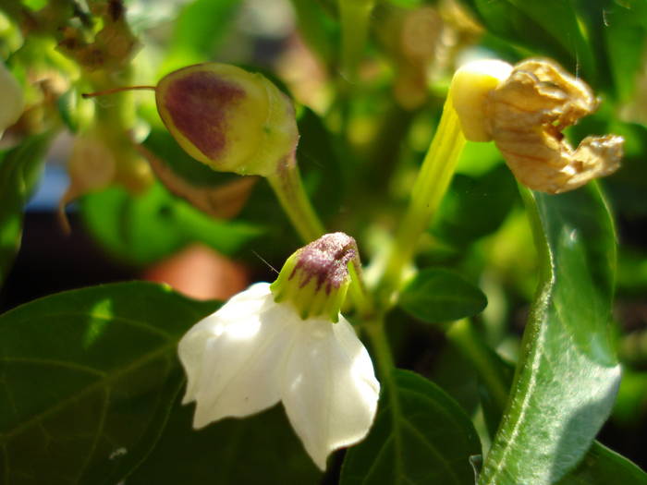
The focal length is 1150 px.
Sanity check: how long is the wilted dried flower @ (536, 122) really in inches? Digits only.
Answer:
0.5
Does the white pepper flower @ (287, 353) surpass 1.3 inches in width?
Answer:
Nope
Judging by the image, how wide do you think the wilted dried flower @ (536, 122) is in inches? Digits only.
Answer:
0.3
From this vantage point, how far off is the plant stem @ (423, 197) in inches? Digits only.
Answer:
3.6
